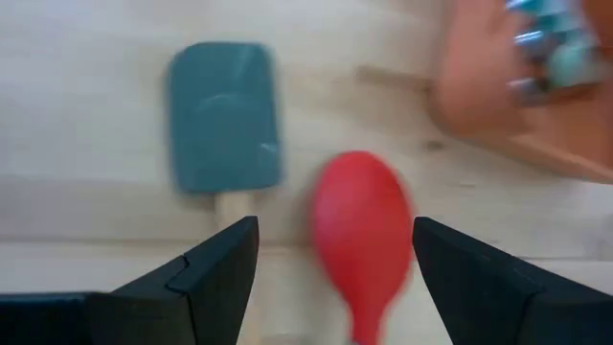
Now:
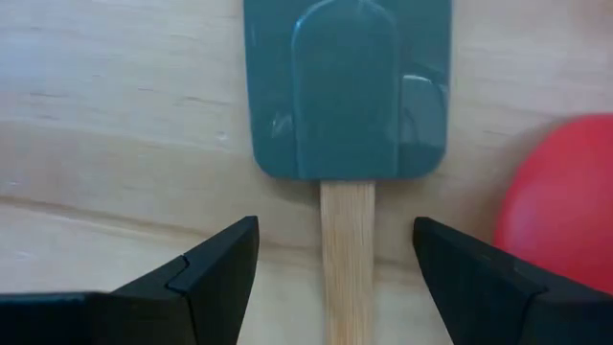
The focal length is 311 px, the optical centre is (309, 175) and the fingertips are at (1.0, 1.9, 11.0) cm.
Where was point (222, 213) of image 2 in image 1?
[148, 224]
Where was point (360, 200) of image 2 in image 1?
[242, 204]
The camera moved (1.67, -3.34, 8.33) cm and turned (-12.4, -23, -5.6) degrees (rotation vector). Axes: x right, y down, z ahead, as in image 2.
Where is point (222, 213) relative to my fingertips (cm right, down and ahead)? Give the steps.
Same point in image 1: (148, 224)
Lens distortion: small
Corrected for the turn = (148, 224) rotated by (12.4, 23, 5.6) degrees = (286, 146)
Disparity in y = 146 − 213 = -67 px
Pixels from centre = 146 − 175 = -29 px
Depth = (focal length × move down − pixels from centre × move ahead) ÷ disparity = (311 × (-3.34) − (-29) × 8.33) ÷ (-67) = (-1038.74 − (-241.57)) ÷ (-67) = -797.17 ÷ (-67) = 11.9 cm
Right of the camera = (x − centre x) × depth ÷ focal length = (222 − 309) × 11.9 ÷ 311 = -3.3 cm
Down from the camera = (y − centre y) × depth ÷ focal length = (213 − 175) × 11.9 ÷ 311 = 1.5 cm
From the fingertips = (right, down, depth) − fingertips = (-3.3, 1.5, 11.9) − (1.0, 1.9, 11.0) = (-4.3, -0.4, 0.9) cm
Between the fingers? maybe
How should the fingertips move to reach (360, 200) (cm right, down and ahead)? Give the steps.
Same point in image 1: (242, 204)
Lens distortion: small
Corrected for the turn = (242, 204) rotated by (12.4, 23, 5.6) degrees = (370, 135)
Disparity in y = 135 − 200 = -65 px
Pixels from centre = 135 − 175 = -40 px
Depth = (focal length × move down − pixels from centre × move ahead) ÷ disparity = (311 × (-3.34) − (-40) × 8.33) ÷ (-65) = (-1038.74 − (-333.2)) ÷ (-65) = -705.54 ÷ (-65) = 10.9 cm
Right of the camera = (x − centre x) × depth ÷ focal length = (360 − 309) × 10.9 ÷ 311 = 1.8 cm
Down from the camera = (y − centre y) × depth ÷ focal length = (200 − 175) × 10.9 ÷ 311 = 0.9 cm
From the fingertips = (right, down, depth) − fingertips = (1.8, 0.9, 10.9) − (1.0, 1.9, 11.0) = (0.8, -1.0, -0.1) cm
Between the fingers? yes
